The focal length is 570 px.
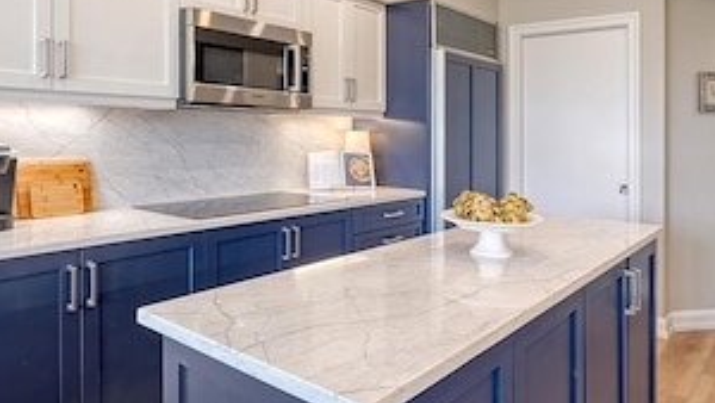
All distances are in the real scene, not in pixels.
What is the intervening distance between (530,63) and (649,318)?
2.53 metres

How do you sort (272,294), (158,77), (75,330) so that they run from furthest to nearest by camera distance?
(158,77) → (75,330) → (272,294)

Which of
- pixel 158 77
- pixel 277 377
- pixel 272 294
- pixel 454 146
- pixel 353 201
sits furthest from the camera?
pixel 454 146

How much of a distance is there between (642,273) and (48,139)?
2.57 m

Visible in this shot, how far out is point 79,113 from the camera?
2682mm

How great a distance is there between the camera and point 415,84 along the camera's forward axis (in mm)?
3754

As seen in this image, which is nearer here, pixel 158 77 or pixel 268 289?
pixel 268 289

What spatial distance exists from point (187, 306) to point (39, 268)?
3.03 ft

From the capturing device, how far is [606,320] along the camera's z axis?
1909 mm

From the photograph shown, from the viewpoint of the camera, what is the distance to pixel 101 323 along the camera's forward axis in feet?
7.28

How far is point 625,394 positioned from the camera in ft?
6.92

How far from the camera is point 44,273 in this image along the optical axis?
6.69ft

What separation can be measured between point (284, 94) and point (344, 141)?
1.02 m

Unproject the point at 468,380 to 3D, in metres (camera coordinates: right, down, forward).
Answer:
(0.22, 0.35, 1.19)

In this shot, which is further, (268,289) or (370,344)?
(268,289)

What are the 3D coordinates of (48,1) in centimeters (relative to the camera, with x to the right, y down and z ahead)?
(-122, -80, 222)

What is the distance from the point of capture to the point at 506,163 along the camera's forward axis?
4481mm

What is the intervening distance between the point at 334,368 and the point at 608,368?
129 centimetres

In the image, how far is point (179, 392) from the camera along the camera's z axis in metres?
1.31

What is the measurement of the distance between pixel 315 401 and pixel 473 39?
3603 millimetres

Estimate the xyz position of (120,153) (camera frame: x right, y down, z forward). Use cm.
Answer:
(-116, -25, 285)

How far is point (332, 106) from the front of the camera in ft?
11.5

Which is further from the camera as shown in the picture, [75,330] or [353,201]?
[353,201]
